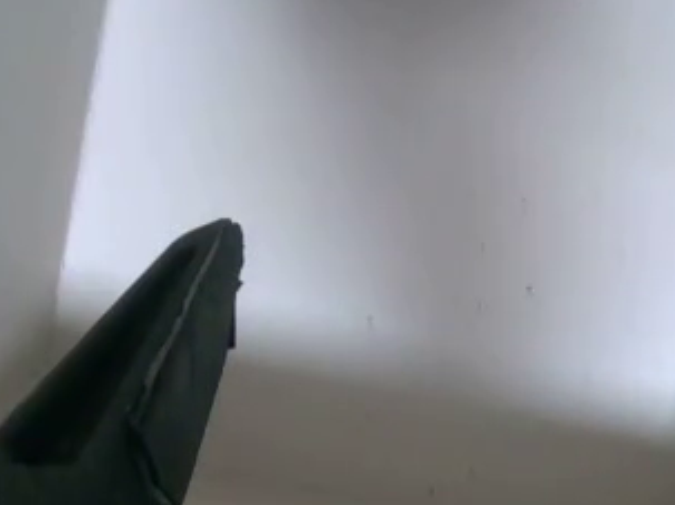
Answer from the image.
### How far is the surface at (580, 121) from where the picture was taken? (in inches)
12.9 inches.

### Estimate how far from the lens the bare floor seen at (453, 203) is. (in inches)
13.4 inches.

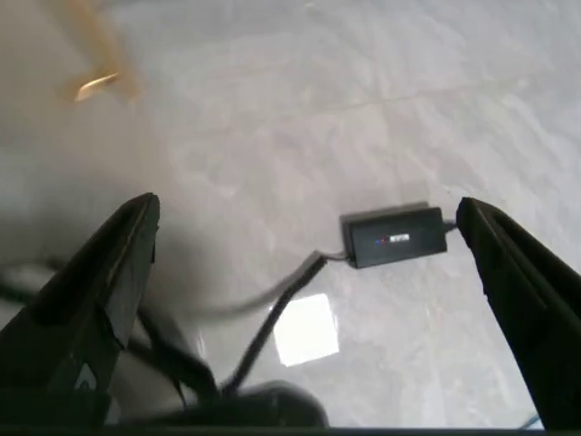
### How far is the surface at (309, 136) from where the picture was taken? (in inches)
31.9 inches.

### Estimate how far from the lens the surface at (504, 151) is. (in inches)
34.5 inches.

